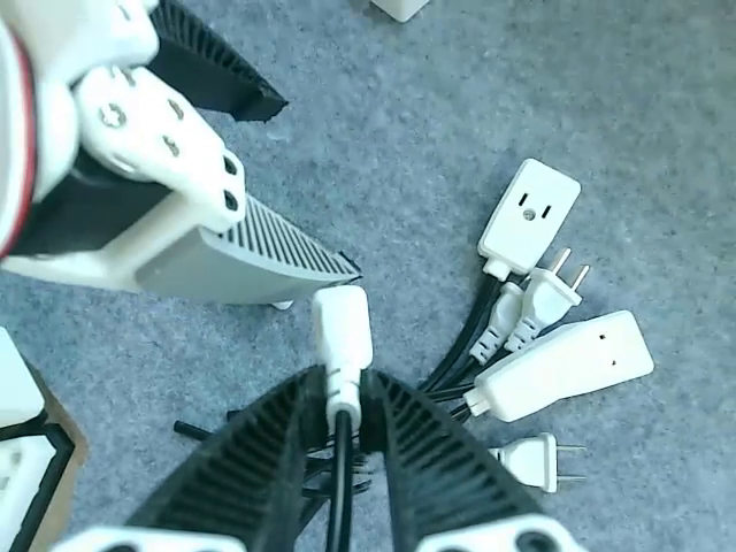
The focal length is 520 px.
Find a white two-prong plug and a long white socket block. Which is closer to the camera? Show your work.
White two-prong plug: pixel (340, 332), depth ≈ 13.4 cm
Long white socket block: pixel (564, 366), depth ≈ 19.5 cm
Compare the depths: 13.4 < 19.5
Answer: white two-prong plug
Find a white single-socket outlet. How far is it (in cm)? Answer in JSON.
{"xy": [529, 212], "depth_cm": 23.7}
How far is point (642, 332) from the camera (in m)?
0.25
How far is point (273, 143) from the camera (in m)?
0.26
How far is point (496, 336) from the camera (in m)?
0.23
